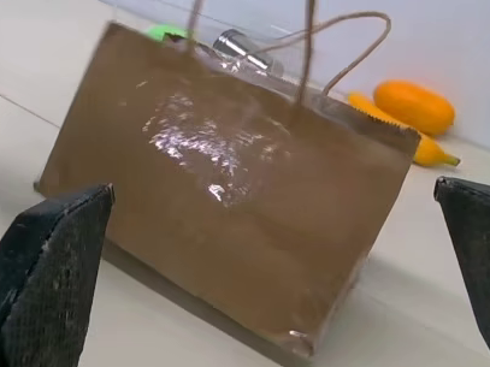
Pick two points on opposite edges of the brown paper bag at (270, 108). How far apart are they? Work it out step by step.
Real size ≈ 19.8 cm
Endpoints: (118, 24), (401, 182)
Apparent size = √((401 - 118)² + (182 - 24)²) = 324 px
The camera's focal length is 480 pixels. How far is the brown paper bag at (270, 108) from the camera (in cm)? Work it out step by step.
Distance from the camera = focal length · real size / apparent size = 480 · 19.8 / 324 = 29.3 cm
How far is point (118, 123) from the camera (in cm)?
29.7
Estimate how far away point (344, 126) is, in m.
0.26
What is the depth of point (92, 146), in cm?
30.3
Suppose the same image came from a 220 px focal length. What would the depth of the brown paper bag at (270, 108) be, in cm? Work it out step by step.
Distance from the camera = focal length · real size / apparent size = 220 · 19.8 / 324 = 13.4 cm
